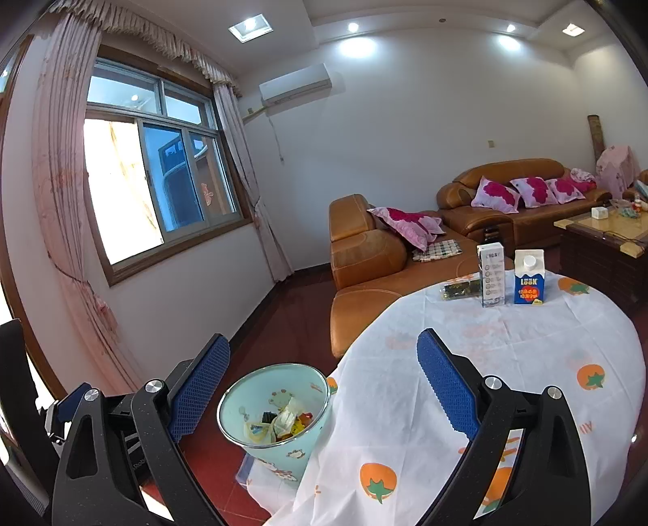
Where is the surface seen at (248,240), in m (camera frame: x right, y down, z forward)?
(-0.715, -0.255, 2.424)

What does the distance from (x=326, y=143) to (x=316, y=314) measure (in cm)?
185.4

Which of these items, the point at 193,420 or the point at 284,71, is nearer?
the point at 193,420

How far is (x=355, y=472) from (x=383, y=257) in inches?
48.11

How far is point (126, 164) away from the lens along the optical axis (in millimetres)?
1111

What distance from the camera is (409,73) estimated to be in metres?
2.175

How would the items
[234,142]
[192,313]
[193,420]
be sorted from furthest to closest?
1. [234,142]
2. [192,313]
3. [193,420]

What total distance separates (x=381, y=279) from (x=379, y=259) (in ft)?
0.414

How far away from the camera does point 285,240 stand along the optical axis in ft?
9.503

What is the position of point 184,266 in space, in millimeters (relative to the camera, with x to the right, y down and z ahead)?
(-891, 7, 1465)

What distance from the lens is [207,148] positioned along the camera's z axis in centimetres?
214.9

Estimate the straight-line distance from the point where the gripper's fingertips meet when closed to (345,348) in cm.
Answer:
92.0

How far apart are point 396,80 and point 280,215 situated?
7.072 ft

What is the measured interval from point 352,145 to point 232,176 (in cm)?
134.7

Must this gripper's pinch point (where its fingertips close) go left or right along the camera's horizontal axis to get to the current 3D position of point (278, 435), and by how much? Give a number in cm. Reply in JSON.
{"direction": "left", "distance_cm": 8.2}

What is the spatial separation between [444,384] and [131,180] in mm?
1714

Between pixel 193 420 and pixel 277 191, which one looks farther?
pixel 277 191

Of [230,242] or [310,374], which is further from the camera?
[230,242]

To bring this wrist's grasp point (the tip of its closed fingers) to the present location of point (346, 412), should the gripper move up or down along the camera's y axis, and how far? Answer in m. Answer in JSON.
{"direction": "down", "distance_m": 0.176}

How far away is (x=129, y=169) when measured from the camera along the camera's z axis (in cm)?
113.2

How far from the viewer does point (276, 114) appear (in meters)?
2.531

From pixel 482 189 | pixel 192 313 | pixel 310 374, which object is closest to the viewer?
pixel 310 374

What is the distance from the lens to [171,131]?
5.155 feet

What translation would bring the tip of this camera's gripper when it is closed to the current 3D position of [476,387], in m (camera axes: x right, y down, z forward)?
(0.056, 0.008, -0.059)

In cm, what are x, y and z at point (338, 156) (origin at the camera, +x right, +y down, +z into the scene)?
(19.7, -121.5, 259.4)

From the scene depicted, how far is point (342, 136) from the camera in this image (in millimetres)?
2525

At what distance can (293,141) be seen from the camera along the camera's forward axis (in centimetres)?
260.6
